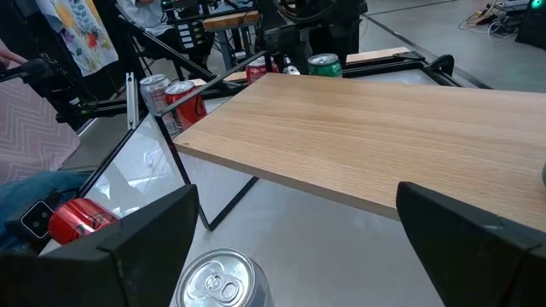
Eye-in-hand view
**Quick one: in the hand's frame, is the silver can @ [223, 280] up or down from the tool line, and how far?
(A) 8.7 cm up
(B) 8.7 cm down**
(B)

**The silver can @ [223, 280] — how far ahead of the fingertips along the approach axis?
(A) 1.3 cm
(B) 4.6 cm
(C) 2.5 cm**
(B)

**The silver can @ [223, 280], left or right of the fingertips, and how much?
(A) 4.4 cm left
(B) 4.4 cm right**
(A)

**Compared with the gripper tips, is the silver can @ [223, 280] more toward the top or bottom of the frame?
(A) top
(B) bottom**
(B)

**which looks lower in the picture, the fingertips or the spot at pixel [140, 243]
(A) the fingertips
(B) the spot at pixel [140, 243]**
(B)

